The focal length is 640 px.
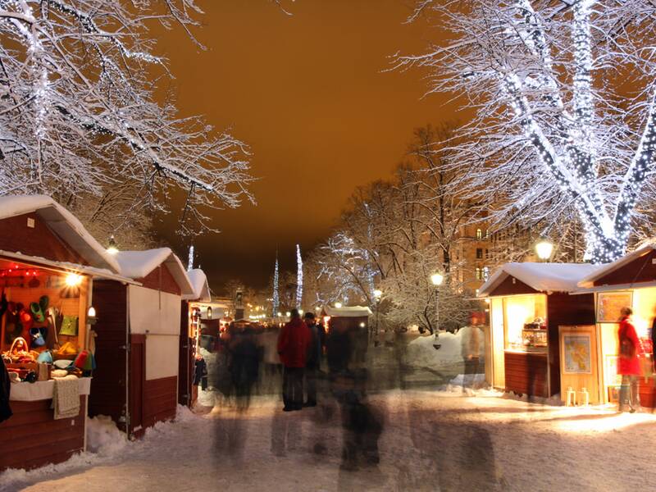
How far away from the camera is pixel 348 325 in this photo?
42.5 m

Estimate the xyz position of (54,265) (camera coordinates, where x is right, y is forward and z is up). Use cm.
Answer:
(-370, 869, -26)

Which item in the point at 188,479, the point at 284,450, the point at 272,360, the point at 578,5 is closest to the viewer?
the point at 188,479

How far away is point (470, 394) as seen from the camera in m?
17.5

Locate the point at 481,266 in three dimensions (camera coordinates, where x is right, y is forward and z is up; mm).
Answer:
(10831, 45281, -1473)

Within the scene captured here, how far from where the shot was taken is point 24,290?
10602mm

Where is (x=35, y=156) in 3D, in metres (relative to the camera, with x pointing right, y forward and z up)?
(-5.10, 11.22, 1.57)

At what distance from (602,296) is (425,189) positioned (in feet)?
84.5

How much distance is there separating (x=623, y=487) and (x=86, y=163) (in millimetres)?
10490

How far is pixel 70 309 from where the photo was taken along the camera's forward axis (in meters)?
10.4

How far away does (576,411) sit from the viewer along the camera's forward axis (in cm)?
1370

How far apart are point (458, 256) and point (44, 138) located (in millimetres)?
36901

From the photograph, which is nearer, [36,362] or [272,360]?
[36,362]

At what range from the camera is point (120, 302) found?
10.9 metres

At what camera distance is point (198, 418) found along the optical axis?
44.5 feet

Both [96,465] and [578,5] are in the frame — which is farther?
[578,5]

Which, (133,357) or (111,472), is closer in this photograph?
(111,472)

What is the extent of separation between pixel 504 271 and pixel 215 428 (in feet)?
29.3

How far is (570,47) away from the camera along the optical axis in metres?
18.5

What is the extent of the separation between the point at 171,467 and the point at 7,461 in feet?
6.52

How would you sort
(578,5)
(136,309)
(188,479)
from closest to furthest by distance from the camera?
(188,479) < (136,309) < (578,5)

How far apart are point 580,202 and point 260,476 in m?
14.7

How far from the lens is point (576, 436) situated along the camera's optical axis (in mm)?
10617
